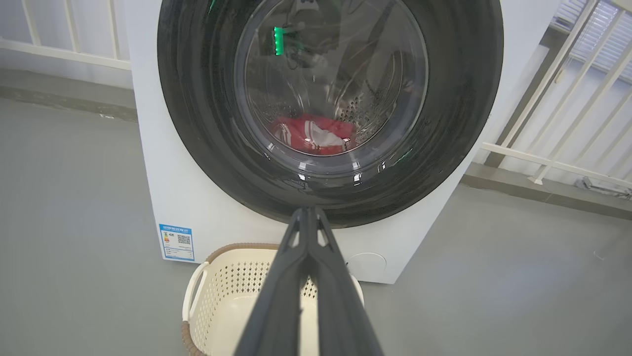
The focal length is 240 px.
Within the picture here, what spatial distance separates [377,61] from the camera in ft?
1.177

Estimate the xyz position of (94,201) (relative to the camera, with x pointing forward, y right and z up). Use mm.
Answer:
(616, -588, -81)

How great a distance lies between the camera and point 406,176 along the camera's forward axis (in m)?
0.395

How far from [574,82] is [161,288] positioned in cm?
149.9

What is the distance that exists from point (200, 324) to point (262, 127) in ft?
1.146

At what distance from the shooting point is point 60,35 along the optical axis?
83.9cm

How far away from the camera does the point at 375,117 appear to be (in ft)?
1.374

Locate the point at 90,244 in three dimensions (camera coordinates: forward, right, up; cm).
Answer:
(51.2, -50.2, -16.4)

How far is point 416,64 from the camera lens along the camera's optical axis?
0.341 m

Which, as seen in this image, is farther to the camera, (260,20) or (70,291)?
(70,291)

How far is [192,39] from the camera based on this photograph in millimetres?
285

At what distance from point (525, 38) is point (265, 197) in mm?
454

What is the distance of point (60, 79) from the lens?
0.949 meters

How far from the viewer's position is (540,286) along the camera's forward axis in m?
0.726

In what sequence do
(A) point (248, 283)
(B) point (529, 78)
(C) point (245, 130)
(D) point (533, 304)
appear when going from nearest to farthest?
1. (C) point (245, 130)
2. (A) point (248, 283)
3. (D) point (533, 304)
4. (B) point (529, 78)

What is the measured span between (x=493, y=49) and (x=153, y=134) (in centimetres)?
49.0

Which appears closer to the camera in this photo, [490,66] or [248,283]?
[490,66]

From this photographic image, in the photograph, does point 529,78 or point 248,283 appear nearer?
point 248,283

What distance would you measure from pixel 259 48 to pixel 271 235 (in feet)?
1.121

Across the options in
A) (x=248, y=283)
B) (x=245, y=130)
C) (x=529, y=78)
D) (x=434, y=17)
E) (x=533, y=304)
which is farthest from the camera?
(x=529, y=78)

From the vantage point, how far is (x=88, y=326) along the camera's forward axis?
0.385 m

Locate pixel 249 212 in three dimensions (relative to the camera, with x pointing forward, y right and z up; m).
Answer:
(0.454, -0.125, -0.079)

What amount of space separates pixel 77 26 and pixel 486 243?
5.600 feet
